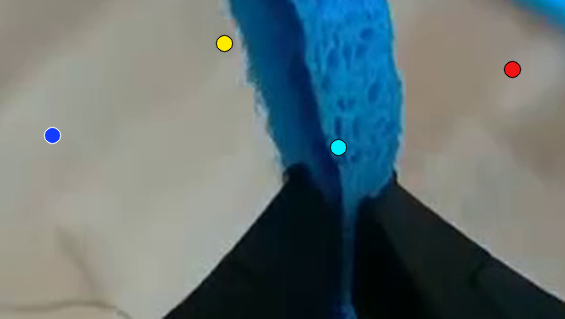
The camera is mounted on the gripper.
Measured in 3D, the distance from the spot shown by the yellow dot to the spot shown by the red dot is 4 inches.
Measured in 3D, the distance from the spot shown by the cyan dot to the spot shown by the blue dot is 8 inches.
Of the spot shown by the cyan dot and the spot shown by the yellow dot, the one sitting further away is the spot shown by the yellow dot.
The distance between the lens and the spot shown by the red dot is 10 inches.
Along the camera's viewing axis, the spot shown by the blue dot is 10 inches out.
